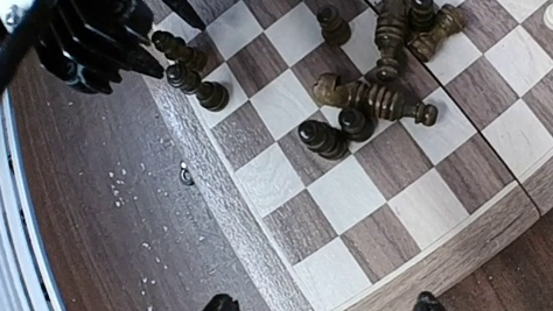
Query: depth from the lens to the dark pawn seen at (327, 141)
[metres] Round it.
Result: 0.19 metres.
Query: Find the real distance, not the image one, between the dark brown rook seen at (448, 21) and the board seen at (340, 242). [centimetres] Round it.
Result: 13 centimetres.
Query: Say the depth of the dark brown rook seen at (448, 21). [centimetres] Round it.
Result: 19 centimetres.
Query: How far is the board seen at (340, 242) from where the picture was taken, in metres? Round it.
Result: 0.19 metres.
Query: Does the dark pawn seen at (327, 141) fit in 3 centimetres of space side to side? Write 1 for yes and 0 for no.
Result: 1
